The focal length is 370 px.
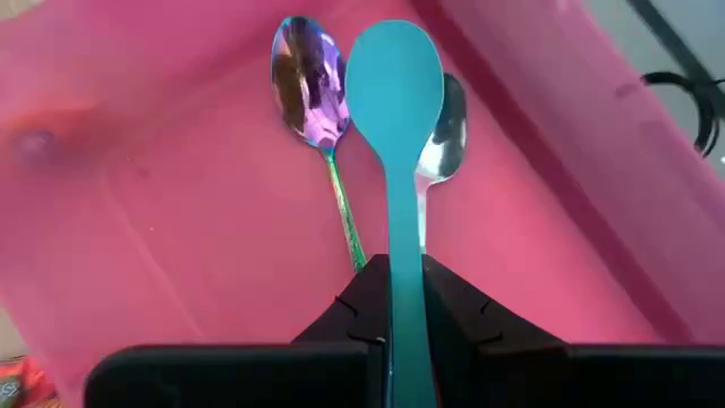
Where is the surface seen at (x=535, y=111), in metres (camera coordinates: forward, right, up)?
(0.154, 0.072, 0.040)

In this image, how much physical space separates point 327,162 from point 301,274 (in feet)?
0.17

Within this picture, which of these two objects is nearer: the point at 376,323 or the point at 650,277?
the point at 376,323

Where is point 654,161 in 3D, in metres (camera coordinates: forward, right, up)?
(0.125, 0.100, 0.015)

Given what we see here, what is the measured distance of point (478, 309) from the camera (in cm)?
6.9

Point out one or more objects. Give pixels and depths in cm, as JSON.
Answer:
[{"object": "teal spoon", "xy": [397, 136], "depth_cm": 11.6}]

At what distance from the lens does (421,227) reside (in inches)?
6.43

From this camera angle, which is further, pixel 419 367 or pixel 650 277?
pixel 650 277

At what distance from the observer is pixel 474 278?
0.541 feet

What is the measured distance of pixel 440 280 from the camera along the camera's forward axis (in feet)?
0.28

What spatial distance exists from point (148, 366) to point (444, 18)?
17.5 centimetres

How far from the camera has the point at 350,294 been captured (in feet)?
0.25

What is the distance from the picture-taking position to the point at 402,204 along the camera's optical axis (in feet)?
0.34

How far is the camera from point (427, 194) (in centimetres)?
16.8

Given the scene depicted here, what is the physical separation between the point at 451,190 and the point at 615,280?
0.09 m

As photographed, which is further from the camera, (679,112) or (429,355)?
(679,112)

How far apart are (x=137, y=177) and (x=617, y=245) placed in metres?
0.21

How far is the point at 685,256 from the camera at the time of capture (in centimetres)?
13.5
